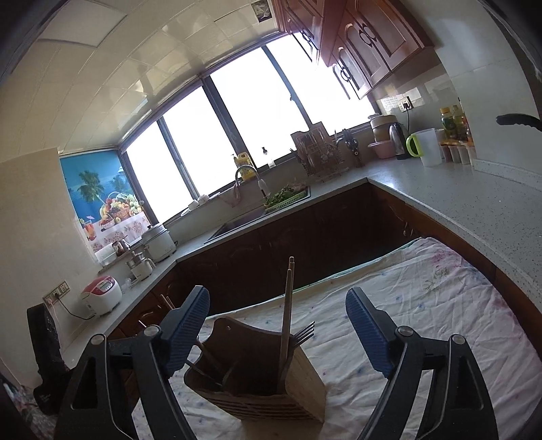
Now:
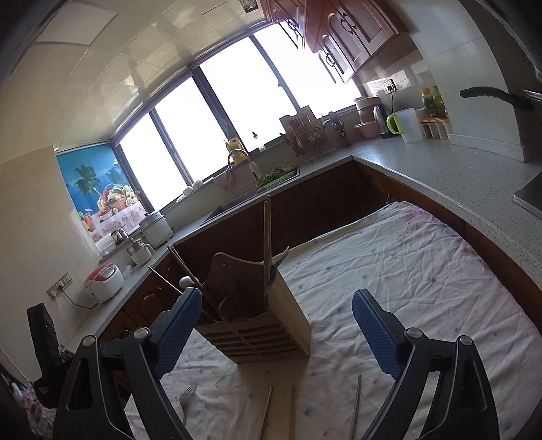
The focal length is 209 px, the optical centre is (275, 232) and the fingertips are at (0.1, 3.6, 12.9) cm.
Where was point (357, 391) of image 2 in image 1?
out of view
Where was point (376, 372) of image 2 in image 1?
out of view
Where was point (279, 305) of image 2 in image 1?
[295, 385]
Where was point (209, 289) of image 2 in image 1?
[212, 352]
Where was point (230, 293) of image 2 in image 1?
[236, 362]
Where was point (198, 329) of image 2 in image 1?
[200, 393]
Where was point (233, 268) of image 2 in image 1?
[240, 334]
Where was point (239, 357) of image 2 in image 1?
[243, 417]
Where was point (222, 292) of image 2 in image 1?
[227, 358]
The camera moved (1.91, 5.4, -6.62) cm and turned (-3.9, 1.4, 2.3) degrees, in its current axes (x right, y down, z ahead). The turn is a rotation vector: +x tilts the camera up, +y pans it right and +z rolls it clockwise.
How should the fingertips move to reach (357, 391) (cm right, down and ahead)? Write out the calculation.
Match in image 1: out of view, so can't triangulate
Depth ≈ 18.6 cm
Right of the camera ≈ 10.1 cm
Down from the camera ≈ 19.5 cm
Offset = (right, down, depth) - fingertips = (10.1, 19.5, 18.6) - (0.1, 3.6, 12.9) = (10.0, 15.9, 5.7) cm
Would the fingertips close on that exact spot? no
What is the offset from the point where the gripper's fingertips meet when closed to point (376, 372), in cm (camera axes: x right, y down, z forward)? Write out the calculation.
Match in image 1: out of view, so can't triangulate
Depth ≈ 19.6 cm
Right of the camera ≈ 12.7 cm
Down from the camera ≈ 17.7 cm
Offset = (right, down, depth) - fingertips = (12.7, 17.7, 19.6) - (0.1, 3.6, 12.9) = (12.6, 14.1, 6.7) cm
Would the fingertips close on that exact spot? no
